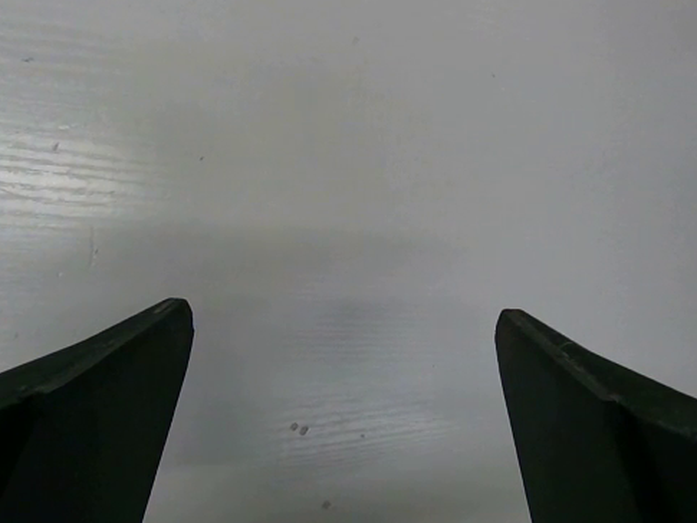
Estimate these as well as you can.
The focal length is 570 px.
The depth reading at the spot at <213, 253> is 0.236 meters.
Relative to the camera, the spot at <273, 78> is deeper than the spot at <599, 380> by 0.149 meters.
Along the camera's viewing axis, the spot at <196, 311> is 0.234 meters out.
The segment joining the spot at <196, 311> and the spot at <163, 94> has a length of 0.088 meters.
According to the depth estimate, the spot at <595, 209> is 0.319 meters from the camera.
